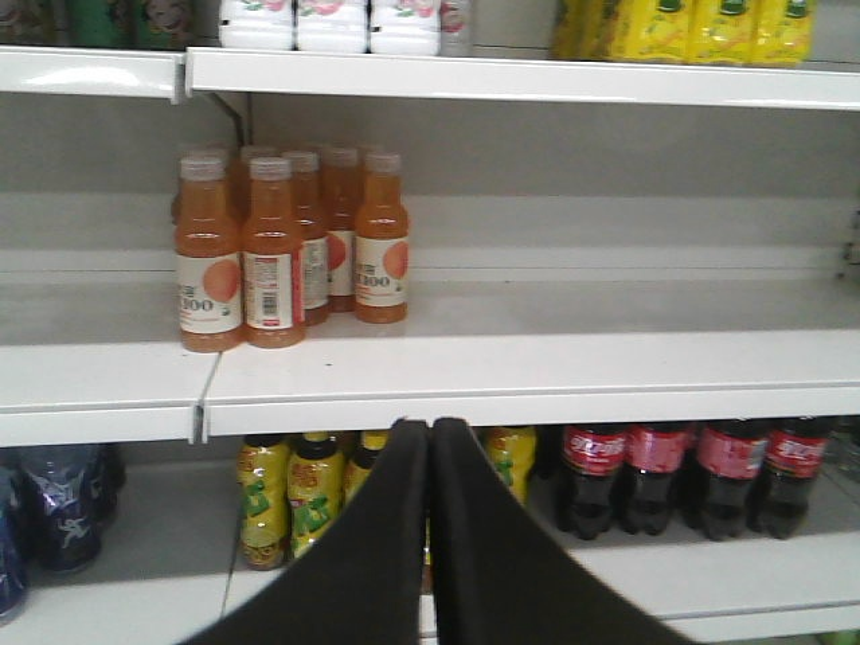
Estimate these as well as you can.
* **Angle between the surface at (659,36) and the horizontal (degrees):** 86 deg
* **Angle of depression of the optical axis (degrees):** 23 deg
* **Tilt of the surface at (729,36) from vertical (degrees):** 2 deg
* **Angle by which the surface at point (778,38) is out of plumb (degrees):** 3 deg
